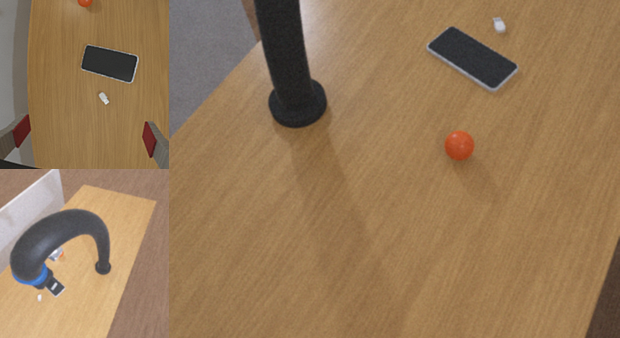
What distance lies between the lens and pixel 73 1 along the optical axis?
0.437 m

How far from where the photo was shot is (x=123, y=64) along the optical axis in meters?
0.373

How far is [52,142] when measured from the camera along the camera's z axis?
1.649ft

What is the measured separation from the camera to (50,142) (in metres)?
0.507

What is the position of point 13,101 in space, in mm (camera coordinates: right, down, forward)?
(-380, 96, 793)

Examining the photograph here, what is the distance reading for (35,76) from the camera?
519 millimetres

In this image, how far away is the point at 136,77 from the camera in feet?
1.211

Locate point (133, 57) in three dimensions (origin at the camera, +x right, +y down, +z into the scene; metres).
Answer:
(0.117, -0.063, 0.360)

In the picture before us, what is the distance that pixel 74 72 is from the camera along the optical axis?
44.6 cm

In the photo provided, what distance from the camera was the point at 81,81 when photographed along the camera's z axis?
1.438 ft

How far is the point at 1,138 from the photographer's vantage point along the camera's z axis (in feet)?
0.295
